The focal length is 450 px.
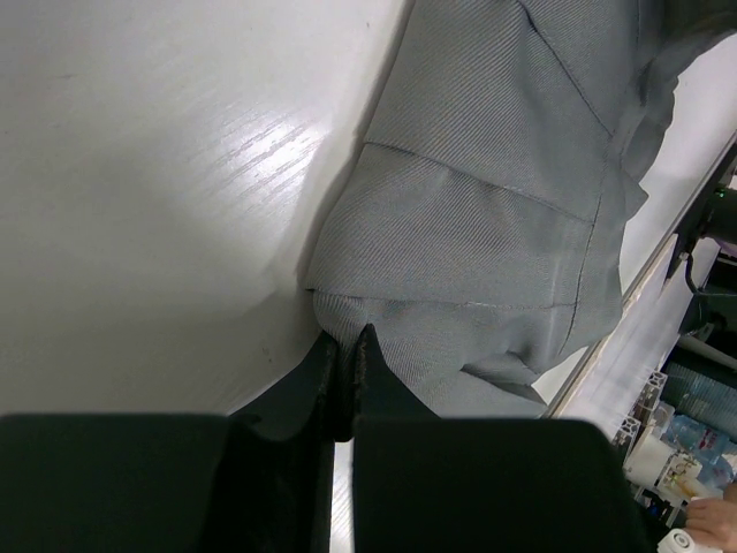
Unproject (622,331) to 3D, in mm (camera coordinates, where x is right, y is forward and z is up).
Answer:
(274, 484, -54)

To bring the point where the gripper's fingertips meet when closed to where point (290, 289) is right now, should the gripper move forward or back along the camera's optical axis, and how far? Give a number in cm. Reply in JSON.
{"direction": "back", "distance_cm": 1.9}

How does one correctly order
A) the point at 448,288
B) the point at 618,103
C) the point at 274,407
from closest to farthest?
the point at 274,407 < the point at 448,288 < the point at 618,103

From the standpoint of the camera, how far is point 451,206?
143 millimetres

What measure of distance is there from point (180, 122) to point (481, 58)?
0.276 ft

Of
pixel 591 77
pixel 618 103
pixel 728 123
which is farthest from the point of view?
pixel 728 123

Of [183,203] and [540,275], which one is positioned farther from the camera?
[540,275]

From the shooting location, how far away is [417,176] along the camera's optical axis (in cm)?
12.9

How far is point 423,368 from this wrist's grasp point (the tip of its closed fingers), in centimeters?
3.3

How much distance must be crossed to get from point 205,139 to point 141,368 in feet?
0.180

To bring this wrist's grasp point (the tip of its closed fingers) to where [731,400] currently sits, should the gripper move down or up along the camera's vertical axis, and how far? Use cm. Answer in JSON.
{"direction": "down", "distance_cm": 84.8}

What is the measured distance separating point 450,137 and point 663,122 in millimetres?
202

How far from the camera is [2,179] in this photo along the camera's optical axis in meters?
0.075

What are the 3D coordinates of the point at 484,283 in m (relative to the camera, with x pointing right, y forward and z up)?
(0.042, 0.165, -0.001)

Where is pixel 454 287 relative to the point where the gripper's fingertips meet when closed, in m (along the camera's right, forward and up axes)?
(0.035, 0.006, 0.014)

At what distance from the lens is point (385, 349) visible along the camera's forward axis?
14.9 centimetres

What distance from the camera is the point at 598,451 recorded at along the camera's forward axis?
0.032m

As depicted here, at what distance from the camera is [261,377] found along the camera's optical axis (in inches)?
5.33

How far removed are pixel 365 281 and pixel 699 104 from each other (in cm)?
40.6

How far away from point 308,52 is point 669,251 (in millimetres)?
524

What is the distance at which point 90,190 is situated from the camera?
0.279ft

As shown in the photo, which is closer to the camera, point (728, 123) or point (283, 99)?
point (283, 99)

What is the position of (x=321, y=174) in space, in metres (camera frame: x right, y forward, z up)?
(-0.013, 0.123, 0.029)

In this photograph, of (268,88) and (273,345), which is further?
(273,345)

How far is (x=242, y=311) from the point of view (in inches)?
4.78

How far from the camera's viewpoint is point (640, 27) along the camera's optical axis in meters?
0.195

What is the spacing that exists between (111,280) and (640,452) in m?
1.155
